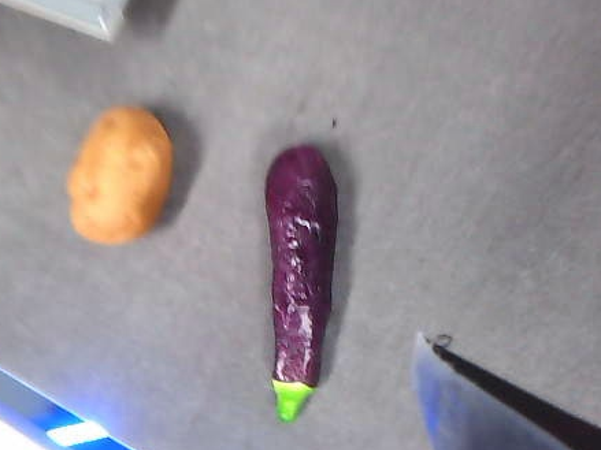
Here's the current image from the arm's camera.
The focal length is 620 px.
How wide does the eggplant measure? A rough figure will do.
4 centimetres.
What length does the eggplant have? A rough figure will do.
15 centimetres.
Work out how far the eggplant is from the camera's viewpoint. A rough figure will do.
36 centimetres.
